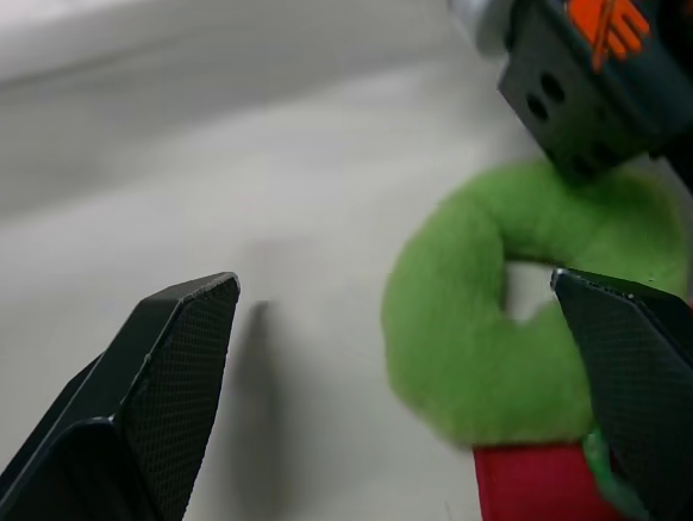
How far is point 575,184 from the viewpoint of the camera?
0.359ft

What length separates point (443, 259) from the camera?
0.107 metres

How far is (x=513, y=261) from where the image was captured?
0.115m

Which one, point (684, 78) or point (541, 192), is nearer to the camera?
point (684, 78)

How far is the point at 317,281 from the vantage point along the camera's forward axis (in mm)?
120

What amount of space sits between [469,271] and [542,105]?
41 millimetres

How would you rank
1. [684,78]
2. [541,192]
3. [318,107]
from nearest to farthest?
[684,78], [541,192], [318,107]

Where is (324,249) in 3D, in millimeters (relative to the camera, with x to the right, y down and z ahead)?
(-6, -3, 125)

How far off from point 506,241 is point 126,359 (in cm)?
8.7

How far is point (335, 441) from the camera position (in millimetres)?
101

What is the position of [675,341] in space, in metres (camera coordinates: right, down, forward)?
(0.046, 0.011, 0.065)

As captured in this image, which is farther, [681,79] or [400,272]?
[400,272]

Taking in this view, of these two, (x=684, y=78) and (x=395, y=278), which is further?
(x=395, y=278)

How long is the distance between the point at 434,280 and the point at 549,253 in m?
0.031

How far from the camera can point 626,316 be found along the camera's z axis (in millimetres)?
74

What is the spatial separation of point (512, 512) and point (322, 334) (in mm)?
56

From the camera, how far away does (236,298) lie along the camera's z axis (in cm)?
10.0

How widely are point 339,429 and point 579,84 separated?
0.085m

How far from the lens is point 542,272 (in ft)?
0.373

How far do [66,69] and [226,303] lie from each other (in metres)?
0.132

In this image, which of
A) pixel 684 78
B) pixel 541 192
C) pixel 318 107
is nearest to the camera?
pixel 684 78

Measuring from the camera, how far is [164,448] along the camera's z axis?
65 millimetres

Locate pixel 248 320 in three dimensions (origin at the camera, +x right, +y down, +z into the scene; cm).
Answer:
(-2.5, 1.5, 11.7)
